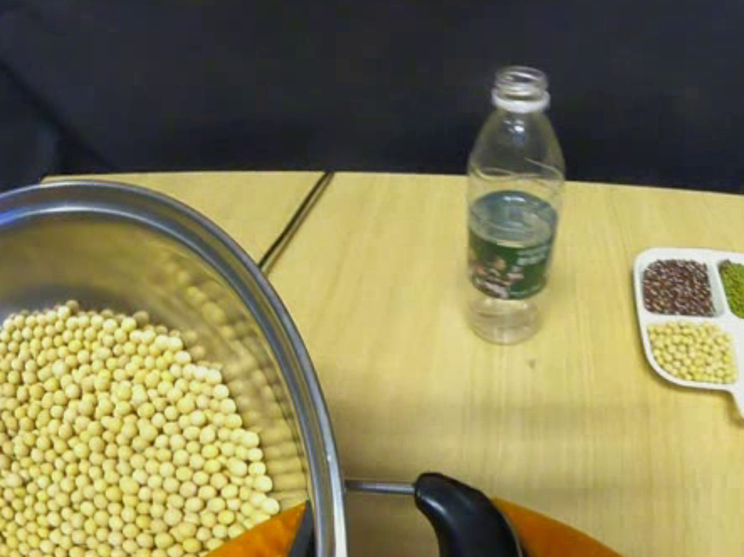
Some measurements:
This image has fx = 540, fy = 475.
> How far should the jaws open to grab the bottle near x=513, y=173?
I'd put it at 0.055 meters.
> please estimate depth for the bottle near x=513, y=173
That's 0.293 meters.
